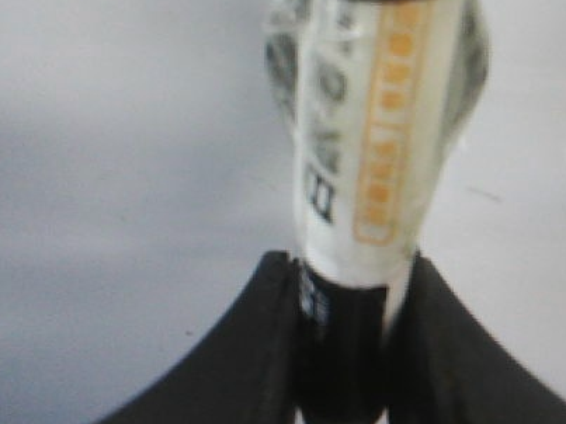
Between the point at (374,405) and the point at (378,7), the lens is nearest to the point at (378,7).
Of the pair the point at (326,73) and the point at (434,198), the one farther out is the point at (434,198).
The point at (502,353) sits 87 millimetres from the camera.
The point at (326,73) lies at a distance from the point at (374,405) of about 59 millimetres.
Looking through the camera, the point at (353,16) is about 71 millimetres away.
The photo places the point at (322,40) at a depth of 75 millimetres.
